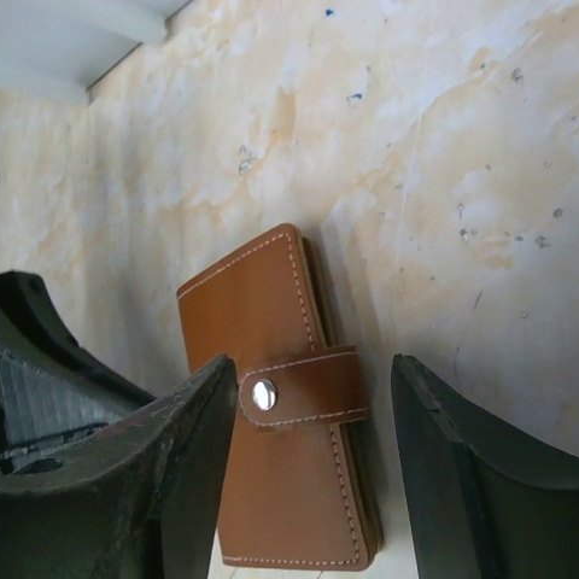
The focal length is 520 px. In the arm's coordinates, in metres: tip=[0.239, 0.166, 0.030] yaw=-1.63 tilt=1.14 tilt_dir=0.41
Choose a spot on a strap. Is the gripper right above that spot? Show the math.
Strap: at (317, 391)
Where the gripper would land: (331, 363)
Error right in the picture ≈ -0.003 m
Error up in the picture ≈ -0.008 m
Picture right, in the arm's axes = (cos(yaw), sin(yaw)) = (cos(-1.63), sin(-1.63)) = (-0.059, -0.998)
Picture up, in the arm's axes = (-sin(yaw), cos(yaw)) = (0.998, -0.059)
Move = error right · picture right + error up · picture up = -0.003 · (-0.059, -0.998) + (-0.008) · (0.998, -0.059) = (-0.008, 0.003) m
New position = tip + move = (0.239, 0.166) + (-0.008, 0.003) = (0.231, 0.169) m
Length of the move = √((-0.008)² + 0.003²) = 0.009 m
Lined up (within 0.02 m)? 0.009 < 0.02, so yes
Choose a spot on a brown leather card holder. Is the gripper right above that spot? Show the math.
Brown leather card holder: at (297, 524)
Where the gripper would land: (331, 363)
Error right in the picture ≈ -0.015 m
Error up in the picture ≈ -0.050 m
Picture right, in the arm's axes = (cos(yaw), sin(yaw)) = (cos(-1.63), sin(-1.63)) = (-0.059, -0.998)
Picture up, in the arm's axes = (-sin(yaw), cos(yaw)) = (0.998, -0.059)
Move = error right · picture right + error up · picture up = -0.015 · (-0.059, -0.998) + (-0.050) · (0.998, -0.059) = (-0.049, 0.018) m
New position = tip + move = (0.239, 0.166) + (-0.049, 0.018) = (0.190, 0.184) m
Length of the move = √((-0.049)² + 0.018²) = 0.052 m
Lined up (within 0.02 m)? 0.052 ≥ 0.02, so no
